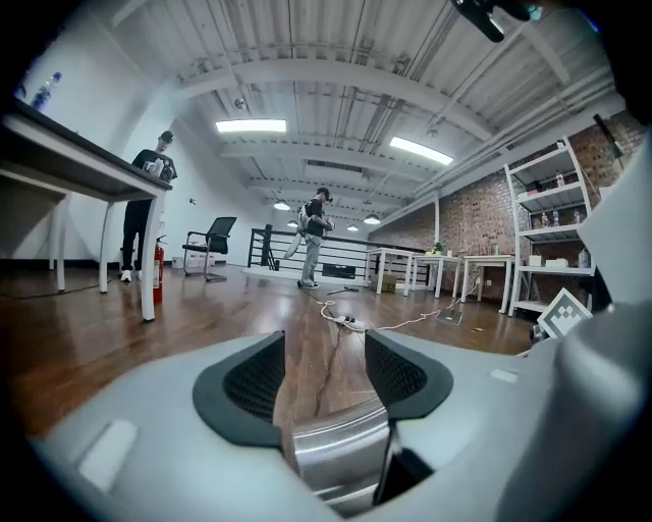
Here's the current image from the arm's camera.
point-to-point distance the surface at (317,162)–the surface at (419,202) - 319 cm.
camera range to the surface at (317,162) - 349 cm.
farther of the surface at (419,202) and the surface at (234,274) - The surface at (419,202).
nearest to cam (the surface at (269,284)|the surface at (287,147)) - The surface at (269,284).
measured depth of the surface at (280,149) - 291 cm.
